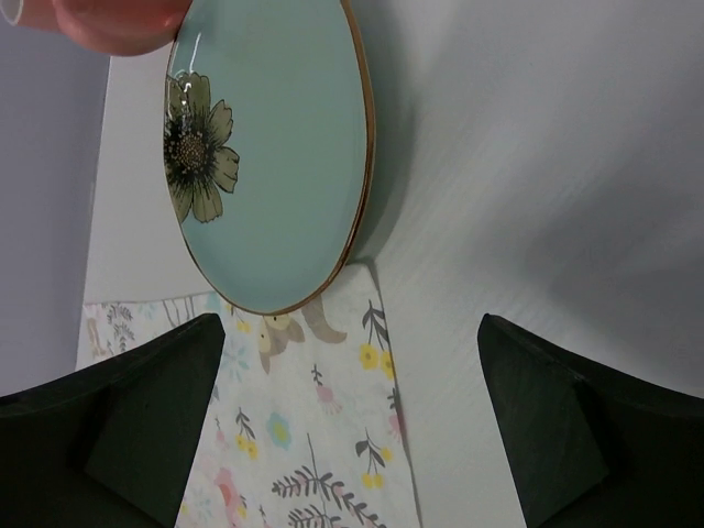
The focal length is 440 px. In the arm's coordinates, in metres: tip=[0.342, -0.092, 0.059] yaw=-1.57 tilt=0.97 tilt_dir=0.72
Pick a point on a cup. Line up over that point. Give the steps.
Cup: at (111, 22)
Where the gripper would land: (442, 291)
Offset right in the image ≈ -0.173 m
Offset up in the image ≈ 0.136 m
Image right, in the arm's axes = (cos(yaw), sin(yaw)) = (cos(-1.57), sin(-1.57)) = (0.001, -1.000)
Image up, in the arm's axes = (-sin(yaw), cos(yaw)) = (1.000, 0.001)
Move = offset right * image right + offset up * image up = -0.173 * (0.001, -1.000) + 0.136 * (1.000, 0.001) = (0.136, 0.173) m
Target = tip + move = (0.342, -0.092) + (0.136, 0.173) = (0.478, 0.081) m
Length of the move = sqrt(0.136^2 + 0.173^2) = 0.220 m
Lined up before the move (within 0.02 m)? 0.220 >= 0.02, so no
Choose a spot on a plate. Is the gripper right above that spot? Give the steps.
Plate: at (270, 144)
Where the gripper would land: (442, 291)
Offset right in the image ≈ -0.119 m
Offset up in the image ≈ 0.069 m
Image right, in the arm's axes = (cos(yaw), sin(yaw)) = (cos(-1.57), sin(-1.57)) = (0.001, -1.000)
Image up, in the arm's axes = (-sin(yaw), cos(yaw)) = (1.000, 0.001)
Move = offset right * image right + offset up * image up = -0.119 * (0.001, -1.000) + 0.069 * (1.000, 0.001) = (0.069, 0.119) m
Target = tip + move = (0.342, -0.092) + (0.069, 0.119) = (0.411, 0.027) m
Length of the move = sqrt(0.069^2 + 0.119^2) = 0.138 m
Lined up (within 0.02 m)? 0.138 >= 0.02, so no
